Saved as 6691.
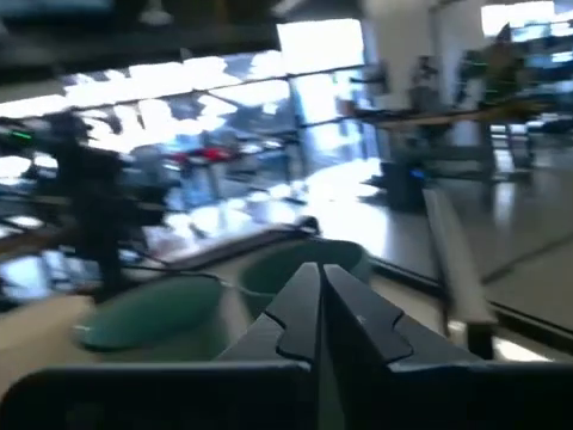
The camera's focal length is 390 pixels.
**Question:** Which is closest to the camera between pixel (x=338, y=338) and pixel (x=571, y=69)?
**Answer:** pixel (x=338, y=338)

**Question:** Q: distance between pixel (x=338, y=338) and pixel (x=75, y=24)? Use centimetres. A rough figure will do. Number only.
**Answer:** 460

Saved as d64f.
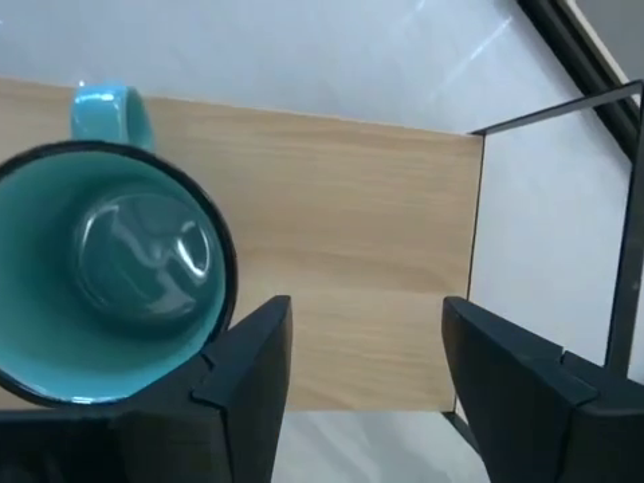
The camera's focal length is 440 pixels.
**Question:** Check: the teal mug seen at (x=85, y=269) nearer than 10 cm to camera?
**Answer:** No.

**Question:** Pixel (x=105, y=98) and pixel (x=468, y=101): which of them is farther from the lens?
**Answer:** pixel (x=468, y=101)

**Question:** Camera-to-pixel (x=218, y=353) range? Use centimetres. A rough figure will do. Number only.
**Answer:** 7

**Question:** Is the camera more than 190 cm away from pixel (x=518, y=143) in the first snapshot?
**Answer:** Yes.

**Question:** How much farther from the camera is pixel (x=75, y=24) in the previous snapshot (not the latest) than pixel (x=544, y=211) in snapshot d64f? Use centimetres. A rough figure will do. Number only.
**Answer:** 342

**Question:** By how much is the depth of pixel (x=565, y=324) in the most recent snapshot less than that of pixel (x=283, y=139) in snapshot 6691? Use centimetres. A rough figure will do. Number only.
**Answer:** 389

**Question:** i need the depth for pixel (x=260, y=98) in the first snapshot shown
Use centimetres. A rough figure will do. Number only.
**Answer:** 415

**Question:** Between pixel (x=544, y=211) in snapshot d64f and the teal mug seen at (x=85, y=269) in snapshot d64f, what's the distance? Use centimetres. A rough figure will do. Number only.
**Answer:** 33

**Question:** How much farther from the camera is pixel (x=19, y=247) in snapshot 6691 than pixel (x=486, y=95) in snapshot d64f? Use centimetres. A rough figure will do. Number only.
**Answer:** 117

